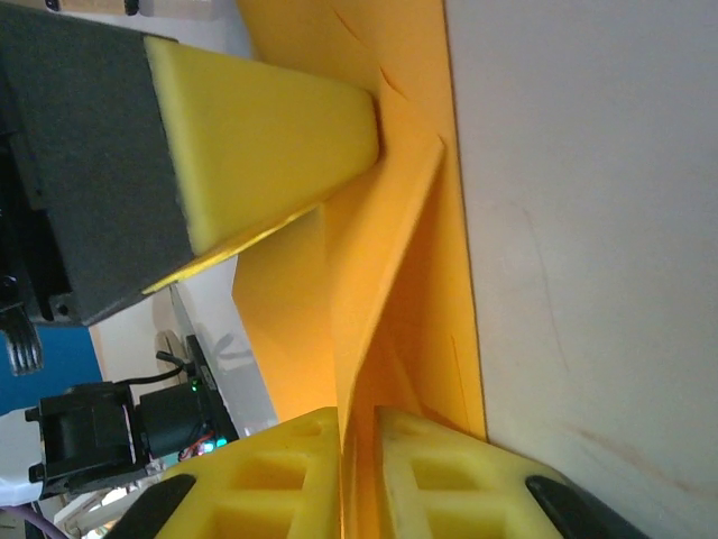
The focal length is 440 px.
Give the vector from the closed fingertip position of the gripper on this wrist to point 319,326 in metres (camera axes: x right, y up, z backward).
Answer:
(-0.012, 0.017, -0.033)

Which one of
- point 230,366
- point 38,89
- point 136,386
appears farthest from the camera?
point 136,386

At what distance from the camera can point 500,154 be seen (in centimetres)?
6.3

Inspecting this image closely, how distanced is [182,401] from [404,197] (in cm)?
40.7

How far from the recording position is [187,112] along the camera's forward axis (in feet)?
0.23

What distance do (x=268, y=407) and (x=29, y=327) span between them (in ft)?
0.45

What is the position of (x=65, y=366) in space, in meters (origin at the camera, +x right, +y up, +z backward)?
(-0.439, -0.146, -0.658)

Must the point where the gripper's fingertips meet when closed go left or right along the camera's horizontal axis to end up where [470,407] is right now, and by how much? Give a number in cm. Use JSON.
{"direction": "right", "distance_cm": 1.9}

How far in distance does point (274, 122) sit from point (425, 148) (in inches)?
1.03

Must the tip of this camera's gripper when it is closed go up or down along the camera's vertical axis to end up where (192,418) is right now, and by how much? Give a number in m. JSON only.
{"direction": "down", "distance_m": 0.107}

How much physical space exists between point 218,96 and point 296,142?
1.5 centimetres

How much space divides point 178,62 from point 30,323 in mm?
84

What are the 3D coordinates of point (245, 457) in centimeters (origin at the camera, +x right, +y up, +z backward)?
(-1.8, -3.0, -7.1)

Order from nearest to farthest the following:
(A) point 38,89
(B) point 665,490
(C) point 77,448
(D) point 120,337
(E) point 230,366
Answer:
(B) point 665,490 < (A) point 38,89 < (E) point 230,366 < (C) point 77,448 < (D) point 120,337

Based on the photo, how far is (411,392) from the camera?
9.2 centimetres

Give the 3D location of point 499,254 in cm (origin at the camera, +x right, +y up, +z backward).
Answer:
(2.2, 0.2, -6.7)

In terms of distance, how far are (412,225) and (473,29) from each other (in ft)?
0.10

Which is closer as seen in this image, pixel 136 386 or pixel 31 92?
pixel 31 92

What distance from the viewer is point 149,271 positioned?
0.08 metres

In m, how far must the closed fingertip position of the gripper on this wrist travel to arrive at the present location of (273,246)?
0.06

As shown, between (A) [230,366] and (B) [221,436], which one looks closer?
(A) [230,366]

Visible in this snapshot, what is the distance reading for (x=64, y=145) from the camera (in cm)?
7.6

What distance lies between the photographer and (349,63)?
0.293 ft

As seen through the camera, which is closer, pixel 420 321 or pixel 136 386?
pixel 420 321

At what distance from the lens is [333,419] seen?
0.08 m

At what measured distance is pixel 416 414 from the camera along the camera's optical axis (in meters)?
0.09

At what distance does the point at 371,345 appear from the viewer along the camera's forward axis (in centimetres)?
9.5
